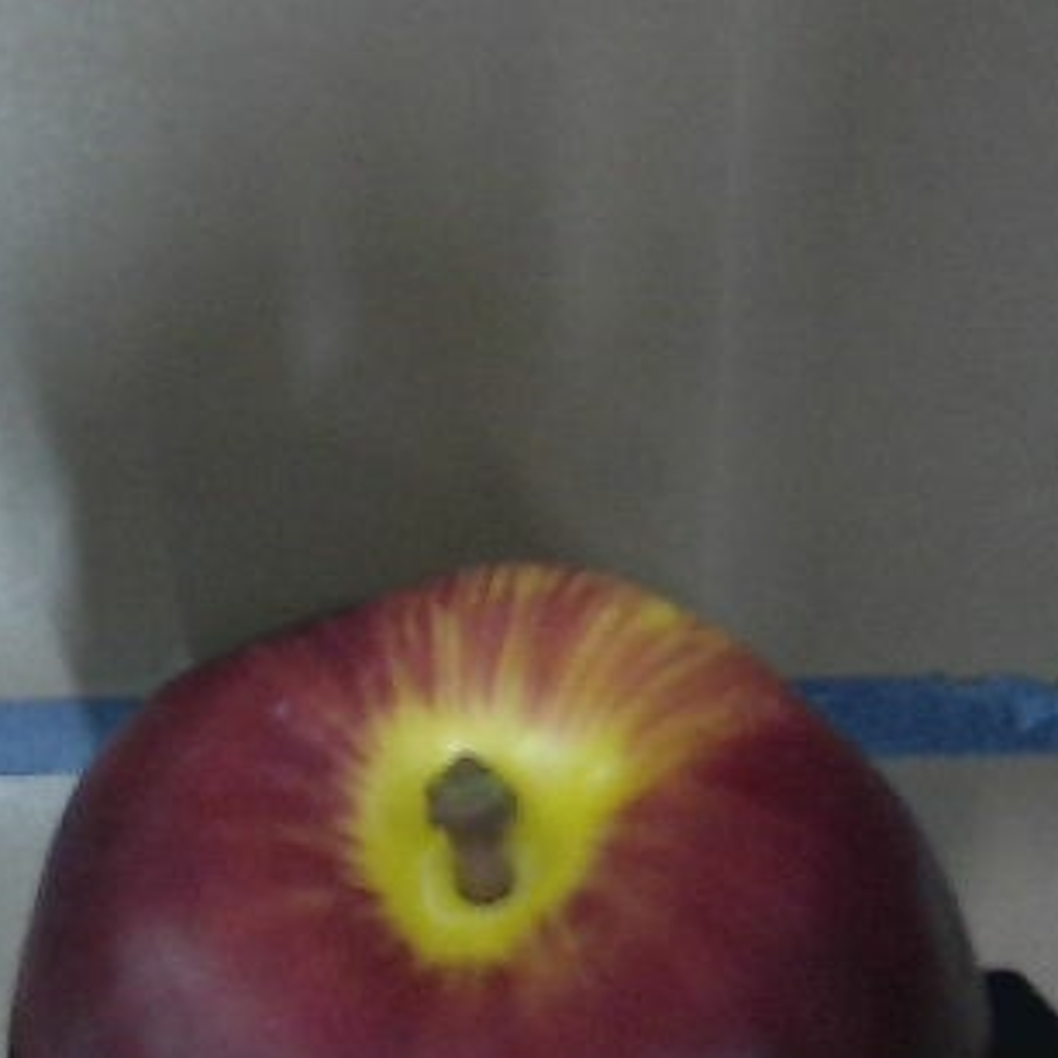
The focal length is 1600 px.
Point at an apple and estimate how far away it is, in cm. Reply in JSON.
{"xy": [484, 928], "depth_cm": 10.9}
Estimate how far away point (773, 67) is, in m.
0.127
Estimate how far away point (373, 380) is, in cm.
14.3
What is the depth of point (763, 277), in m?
0.136
